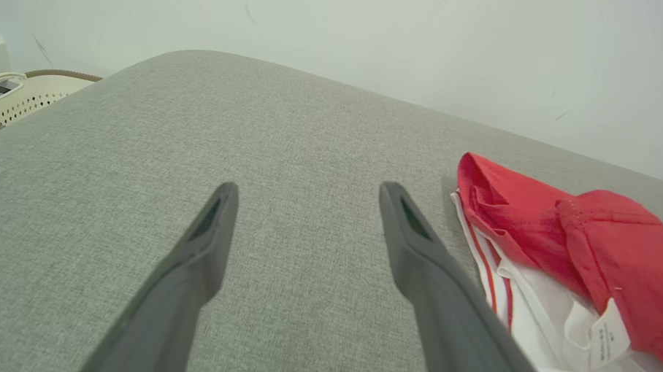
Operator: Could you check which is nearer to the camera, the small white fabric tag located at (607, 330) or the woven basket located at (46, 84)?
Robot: the small white fabric tag
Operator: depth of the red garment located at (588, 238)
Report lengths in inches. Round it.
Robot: 8 in
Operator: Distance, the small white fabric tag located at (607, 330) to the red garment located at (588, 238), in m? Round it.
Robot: 0.05 m
